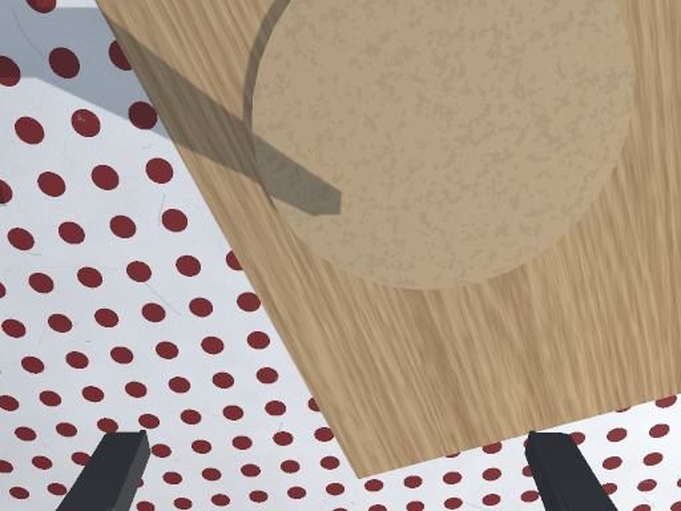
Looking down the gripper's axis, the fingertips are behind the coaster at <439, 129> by 6.5cm.
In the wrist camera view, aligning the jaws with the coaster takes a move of 2.8cm right and 4.8cm up.
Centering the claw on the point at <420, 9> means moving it 2.0cm right and 7.8cm up.
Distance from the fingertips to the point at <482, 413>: 11.0cm.
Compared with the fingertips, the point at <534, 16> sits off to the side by 4.8cm right.
